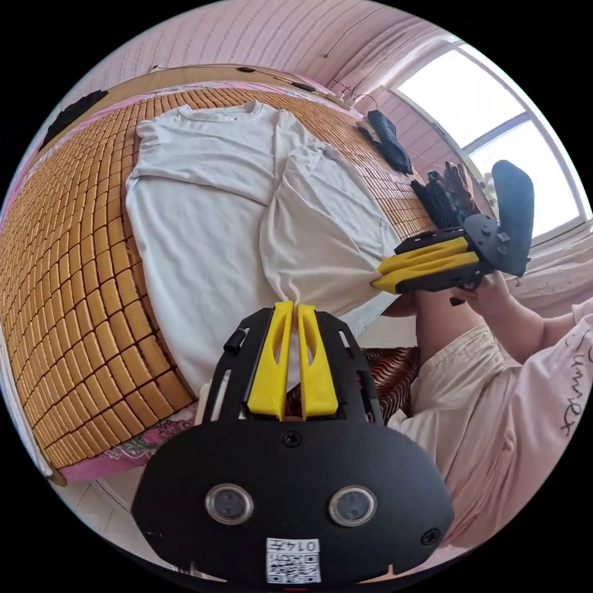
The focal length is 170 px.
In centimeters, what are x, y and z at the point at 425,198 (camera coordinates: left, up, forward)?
(-58.3, 47.5, 58.9)

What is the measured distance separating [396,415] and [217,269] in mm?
397

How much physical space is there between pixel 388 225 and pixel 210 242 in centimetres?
39.5

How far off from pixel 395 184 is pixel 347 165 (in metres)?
0.295

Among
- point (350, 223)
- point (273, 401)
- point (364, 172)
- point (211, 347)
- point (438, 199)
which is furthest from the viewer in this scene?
point (438, 199)

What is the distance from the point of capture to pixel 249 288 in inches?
8.03

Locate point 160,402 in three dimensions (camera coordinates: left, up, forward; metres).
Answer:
(0.148, -0.107, 0.132)

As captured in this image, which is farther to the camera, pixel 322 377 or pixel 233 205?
pixel 233 205

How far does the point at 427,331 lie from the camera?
377mm

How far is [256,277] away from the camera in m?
0.210

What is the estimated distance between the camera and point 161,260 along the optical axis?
0.534 ft

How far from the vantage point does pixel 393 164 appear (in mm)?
571

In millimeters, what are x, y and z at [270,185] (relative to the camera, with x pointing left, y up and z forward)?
(49, 193, 250)

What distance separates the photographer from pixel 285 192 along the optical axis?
0.782 ft

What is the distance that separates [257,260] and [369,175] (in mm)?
477

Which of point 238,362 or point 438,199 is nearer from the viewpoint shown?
point 238,362

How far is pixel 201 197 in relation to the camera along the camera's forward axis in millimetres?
196

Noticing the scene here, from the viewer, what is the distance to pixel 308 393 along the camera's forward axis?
2.57 inches

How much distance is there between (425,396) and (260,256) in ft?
1.340

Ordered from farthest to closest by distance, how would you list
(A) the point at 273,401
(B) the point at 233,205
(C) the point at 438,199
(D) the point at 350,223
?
(C) the point at 438,199 → (D) the point at 350,223 → (B) the point at 233,205 → (A) the point at 273,401

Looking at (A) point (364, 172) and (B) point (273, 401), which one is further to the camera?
(A) point (364, 172)

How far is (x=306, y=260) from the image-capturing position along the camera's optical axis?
23.1 cm

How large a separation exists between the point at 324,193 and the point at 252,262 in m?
0.217
